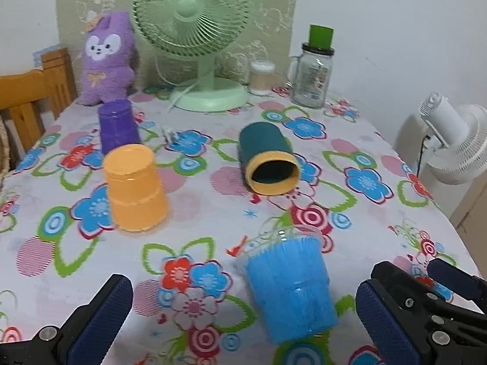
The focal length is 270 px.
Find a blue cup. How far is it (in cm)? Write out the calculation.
Location: (284, 268)
Endpoints: (252, 292), (328, 275)
Span in pixels = sqrt((328 - 252)^2 + (292 - 275)^2) = 78 px
True span: about 6.2 cm
Distance = focal length * true span / span in pixels = 270 * 6.2 / 78 = 21.5 cm
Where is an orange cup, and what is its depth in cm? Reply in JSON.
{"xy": [139, 205], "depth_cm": 25.5}
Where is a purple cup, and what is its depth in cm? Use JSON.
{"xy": [117, 124], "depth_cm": 34.0}
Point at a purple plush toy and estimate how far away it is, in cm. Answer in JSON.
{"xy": [110, 44], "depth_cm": 46.2}
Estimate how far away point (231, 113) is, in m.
0.513
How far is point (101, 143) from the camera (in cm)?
36.0
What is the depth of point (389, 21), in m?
0.543
